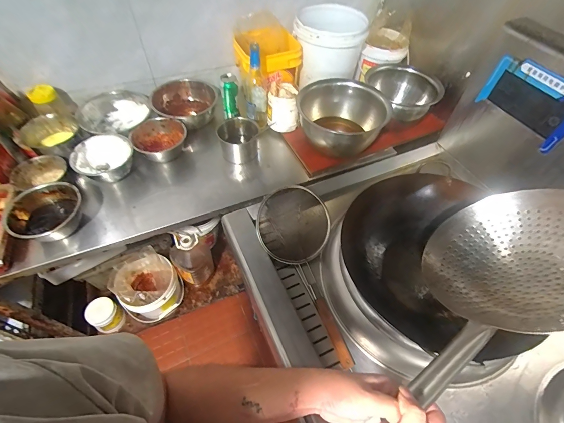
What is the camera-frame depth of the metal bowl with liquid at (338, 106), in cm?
96.3
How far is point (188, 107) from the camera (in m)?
1.092
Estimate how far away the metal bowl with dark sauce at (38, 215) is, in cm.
80.0
